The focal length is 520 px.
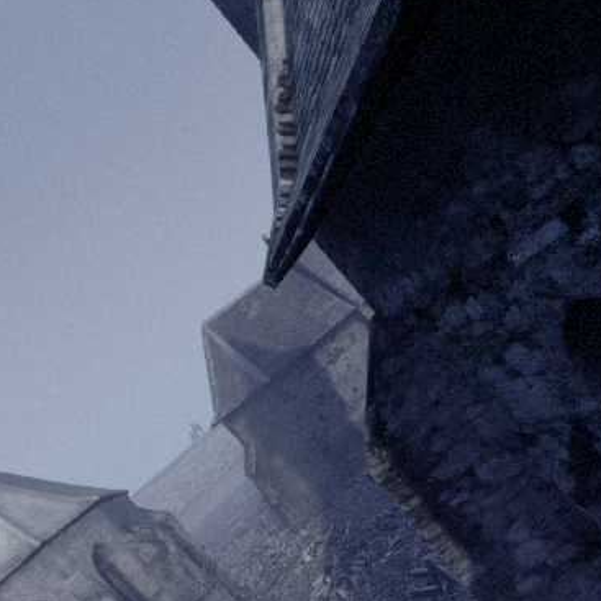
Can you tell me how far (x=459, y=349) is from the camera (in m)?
4.62

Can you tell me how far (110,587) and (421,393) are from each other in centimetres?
1764

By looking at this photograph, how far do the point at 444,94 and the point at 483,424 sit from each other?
315 cm

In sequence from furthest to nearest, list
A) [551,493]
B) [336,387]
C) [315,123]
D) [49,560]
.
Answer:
1. [336,387]
2. [49,560]
3. [551,493]
4. [315,123]

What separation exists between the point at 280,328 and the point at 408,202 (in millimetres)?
24017

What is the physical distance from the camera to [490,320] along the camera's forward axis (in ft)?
13.2

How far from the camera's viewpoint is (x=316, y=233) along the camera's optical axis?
547 cm

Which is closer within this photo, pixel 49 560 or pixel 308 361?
pixel 49 560

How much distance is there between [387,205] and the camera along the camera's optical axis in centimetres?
424

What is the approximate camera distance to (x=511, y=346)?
3.99 m

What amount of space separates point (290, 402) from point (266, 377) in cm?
176

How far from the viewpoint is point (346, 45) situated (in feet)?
11.7

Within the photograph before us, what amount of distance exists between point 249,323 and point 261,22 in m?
23.3

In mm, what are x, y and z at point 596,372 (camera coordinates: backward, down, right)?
(-3606, 532, 2195)

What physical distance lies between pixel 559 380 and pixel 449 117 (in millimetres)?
2078

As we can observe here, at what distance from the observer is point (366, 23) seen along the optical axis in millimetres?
2659

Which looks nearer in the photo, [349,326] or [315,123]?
[315,123]

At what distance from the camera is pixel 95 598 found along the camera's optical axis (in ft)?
54.2

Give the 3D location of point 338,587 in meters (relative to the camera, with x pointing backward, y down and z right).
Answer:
(-15.92, 9.34, 1.23)

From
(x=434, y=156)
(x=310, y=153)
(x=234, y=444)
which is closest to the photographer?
(x=434, y=156)

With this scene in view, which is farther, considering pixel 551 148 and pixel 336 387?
pixel 336 387

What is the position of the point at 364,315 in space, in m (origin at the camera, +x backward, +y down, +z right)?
(-27.37, 0.89, 3.45)

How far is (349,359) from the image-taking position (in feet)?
89.0
